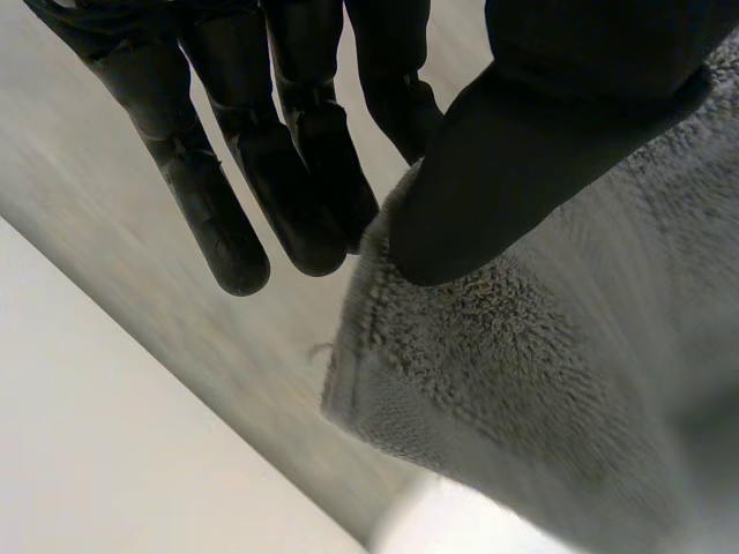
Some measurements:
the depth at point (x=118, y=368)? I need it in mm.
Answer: About 580 millimeters
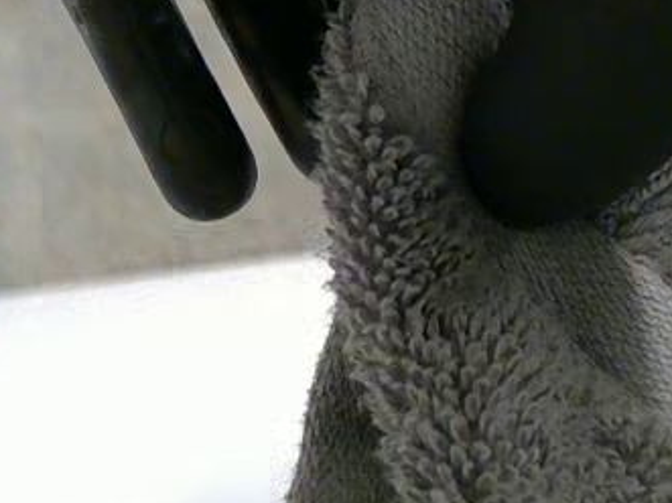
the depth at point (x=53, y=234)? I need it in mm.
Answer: About 590 millimeters
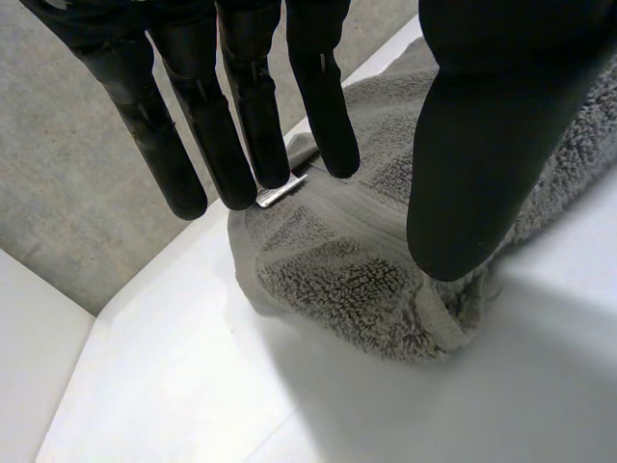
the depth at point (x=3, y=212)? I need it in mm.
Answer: About 557 millimeters
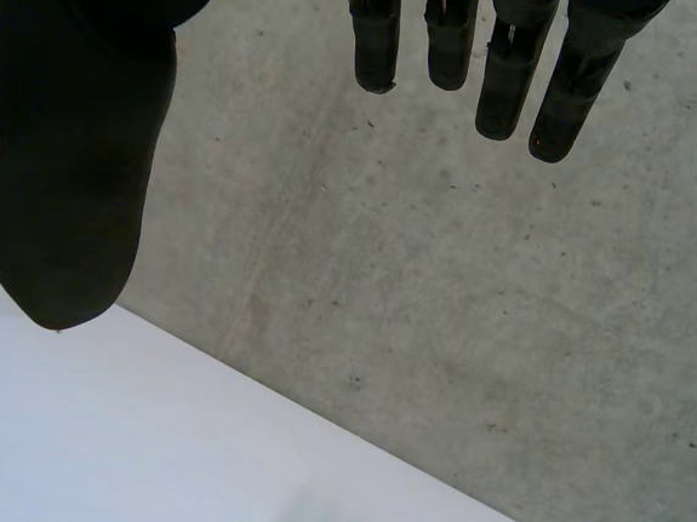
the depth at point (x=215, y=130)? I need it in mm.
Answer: About 731 millimeters
